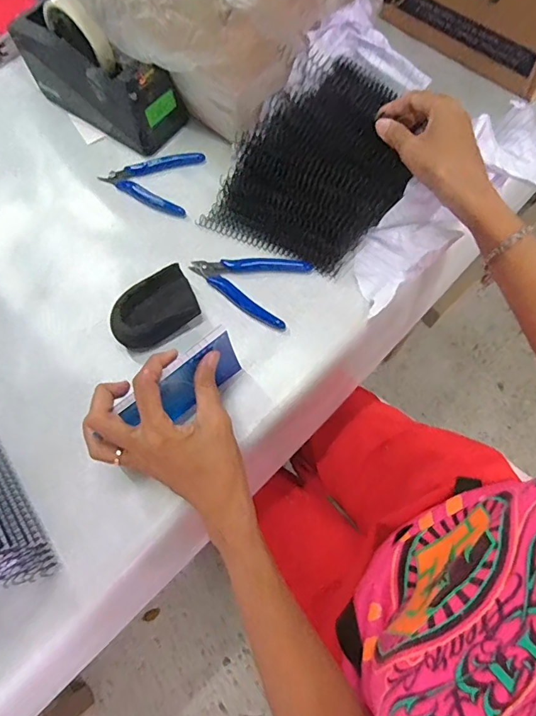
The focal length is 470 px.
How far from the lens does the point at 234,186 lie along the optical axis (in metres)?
0.50

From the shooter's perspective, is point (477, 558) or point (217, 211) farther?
point (217, 211)

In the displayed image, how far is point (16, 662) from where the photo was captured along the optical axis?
363mm

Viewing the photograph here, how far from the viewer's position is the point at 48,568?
0.38 metres

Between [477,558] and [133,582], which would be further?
[133,582]

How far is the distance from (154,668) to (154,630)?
0.07 metres

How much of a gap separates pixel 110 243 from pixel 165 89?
178mm

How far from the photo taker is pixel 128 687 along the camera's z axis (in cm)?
100.0

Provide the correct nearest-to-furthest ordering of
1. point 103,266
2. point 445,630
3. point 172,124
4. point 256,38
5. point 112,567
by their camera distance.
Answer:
point 445,630 → point 112,567 → point 256,38 → point 103,266 → point 172,124

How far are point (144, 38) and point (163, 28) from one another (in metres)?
0.03

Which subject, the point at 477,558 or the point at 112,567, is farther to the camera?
the point at 112,567

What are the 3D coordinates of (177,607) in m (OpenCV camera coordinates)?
(-0.204, 0.561, 1.046)

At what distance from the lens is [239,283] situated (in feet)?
1.57

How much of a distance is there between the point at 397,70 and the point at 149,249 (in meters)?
0.34

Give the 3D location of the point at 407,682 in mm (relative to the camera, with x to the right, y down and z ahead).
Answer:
(76, 177, 252)

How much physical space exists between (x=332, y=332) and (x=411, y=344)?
84.0 centimetres

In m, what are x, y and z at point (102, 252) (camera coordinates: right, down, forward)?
(-0.179, -0.114, 0.509)

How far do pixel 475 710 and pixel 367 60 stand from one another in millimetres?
595

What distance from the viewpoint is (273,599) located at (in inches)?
13.33

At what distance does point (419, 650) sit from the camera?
26.3 cm

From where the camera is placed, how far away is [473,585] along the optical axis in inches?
10.81

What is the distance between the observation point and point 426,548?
382 mm

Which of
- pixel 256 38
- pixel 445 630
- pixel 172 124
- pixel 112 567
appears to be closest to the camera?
pixel 445 630
